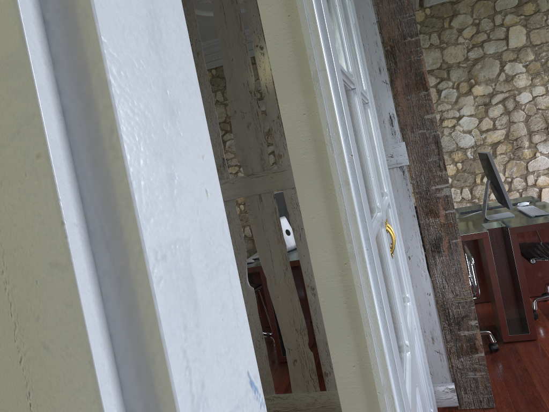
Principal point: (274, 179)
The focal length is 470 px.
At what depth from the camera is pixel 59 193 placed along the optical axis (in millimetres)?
196

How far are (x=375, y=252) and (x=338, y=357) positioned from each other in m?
0.23

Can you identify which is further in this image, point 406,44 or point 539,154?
point 539,154

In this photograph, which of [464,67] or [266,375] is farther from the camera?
[464,67]

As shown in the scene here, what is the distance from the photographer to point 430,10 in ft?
16.5

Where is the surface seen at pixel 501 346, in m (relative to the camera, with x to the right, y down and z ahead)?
(1.45, 1.07, 3.03)

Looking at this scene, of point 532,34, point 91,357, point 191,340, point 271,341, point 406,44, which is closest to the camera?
point 91,357

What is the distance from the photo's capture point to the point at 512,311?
3.31 metres

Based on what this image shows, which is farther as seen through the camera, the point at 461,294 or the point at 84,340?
the point at 461,294

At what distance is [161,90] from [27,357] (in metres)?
0.14

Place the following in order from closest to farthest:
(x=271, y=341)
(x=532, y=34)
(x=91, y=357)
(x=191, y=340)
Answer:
(x=91, y=357), (x=191, y=340), (x=271, y=341), (x=532, y=34)

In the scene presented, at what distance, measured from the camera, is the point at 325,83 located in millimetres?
970

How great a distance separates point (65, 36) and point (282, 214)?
3759 millimetres

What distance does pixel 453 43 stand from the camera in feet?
16.3

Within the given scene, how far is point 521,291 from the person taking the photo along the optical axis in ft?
9.90

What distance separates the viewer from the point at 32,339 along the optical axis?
20cm

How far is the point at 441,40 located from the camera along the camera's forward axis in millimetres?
5005

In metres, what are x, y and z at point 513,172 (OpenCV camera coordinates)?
(2.47, -0.07, 4.90)

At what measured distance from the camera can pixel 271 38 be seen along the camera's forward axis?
1.00 metres

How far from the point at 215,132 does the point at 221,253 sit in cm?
246

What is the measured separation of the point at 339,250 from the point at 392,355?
25 cm

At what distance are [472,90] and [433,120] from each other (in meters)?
2.95

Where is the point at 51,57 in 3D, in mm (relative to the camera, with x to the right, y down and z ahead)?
(-97, -53, 207)
